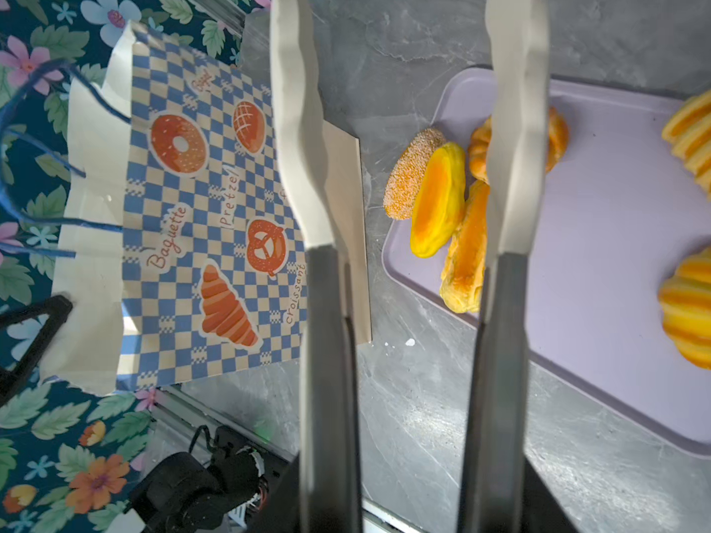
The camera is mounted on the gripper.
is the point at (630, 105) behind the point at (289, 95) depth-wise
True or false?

True.

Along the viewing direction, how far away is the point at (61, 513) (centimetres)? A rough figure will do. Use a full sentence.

As far as I can tell, the point at (61, 513) is 68 centimetres from the camera.

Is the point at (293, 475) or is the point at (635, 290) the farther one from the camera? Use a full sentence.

When the point at (293, 475) and the point at (635, 290) are compared by camera distance, the farther is the point at (635, 290).

